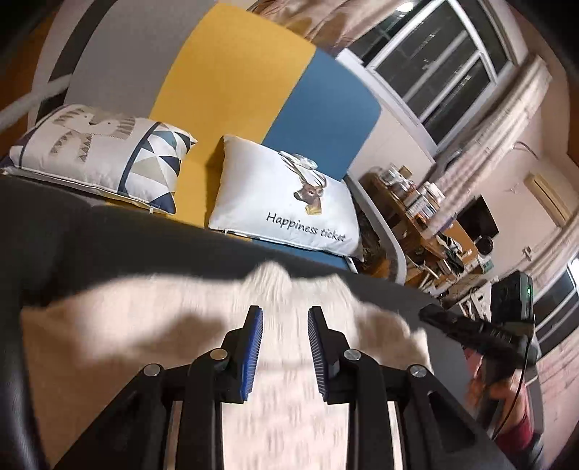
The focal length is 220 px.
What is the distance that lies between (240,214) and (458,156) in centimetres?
157.6

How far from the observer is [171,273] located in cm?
17.1

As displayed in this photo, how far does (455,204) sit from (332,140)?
46.36 inches

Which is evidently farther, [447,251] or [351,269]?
[447,251]

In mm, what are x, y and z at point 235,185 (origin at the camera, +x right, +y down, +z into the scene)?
(-128, -174, 546)

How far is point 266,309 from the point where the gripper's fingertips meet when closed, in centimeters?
6.7

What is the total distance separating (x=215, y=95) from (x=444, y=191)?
1.532 m

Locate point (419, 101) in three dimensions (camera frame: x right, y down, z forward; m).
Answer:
(0.832, -0.938, 0.945)

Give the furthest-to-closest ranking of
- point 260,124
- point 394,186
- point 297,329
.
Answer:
1. point 394,186
2. point 260,124
3. point 297,329

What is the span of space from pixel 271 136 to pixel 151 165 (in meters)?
0.419

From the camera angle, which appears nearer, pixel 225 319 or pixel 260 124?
pixel 225 319

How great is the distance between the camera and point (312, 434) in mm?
123

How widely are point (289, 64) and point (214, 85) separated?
248 mm

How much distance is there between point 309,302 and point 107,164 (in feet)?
1.504

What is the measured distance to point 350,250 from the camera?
2.408 feet

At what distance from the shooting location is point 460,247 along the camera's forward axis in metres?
1.471

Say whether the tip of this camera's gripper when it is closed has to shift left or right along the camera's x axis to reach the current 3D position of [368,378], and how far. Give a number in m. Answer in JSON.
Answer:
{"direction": "right", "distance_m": 0.028}

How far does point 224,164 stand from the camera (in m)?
0.585

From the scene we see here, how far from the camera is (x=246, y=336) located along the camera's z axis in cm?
8.8

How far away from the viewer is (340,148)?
77.9 centimetres

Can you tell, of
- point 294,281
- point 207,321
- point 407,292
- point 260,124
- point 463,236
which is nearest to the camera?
point 207,321

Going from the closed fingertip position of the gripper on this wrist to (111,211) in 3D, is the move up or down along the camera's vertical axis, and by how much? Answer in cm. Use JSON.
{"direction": "up", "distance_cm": 7.7}

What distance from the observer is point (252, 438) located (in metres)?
0.103

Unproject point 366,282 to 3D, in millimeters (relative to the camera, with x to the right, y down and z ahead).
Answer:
(145, 54, 375)

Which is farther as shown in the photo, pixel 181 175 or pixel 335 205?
pixel 335 205

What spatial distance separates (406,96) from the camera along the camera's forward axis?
3.029 ft

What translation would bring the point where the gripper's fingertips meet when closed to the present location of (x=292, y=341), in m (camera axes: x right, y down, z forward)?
(0.007, 0.043, 0.053)
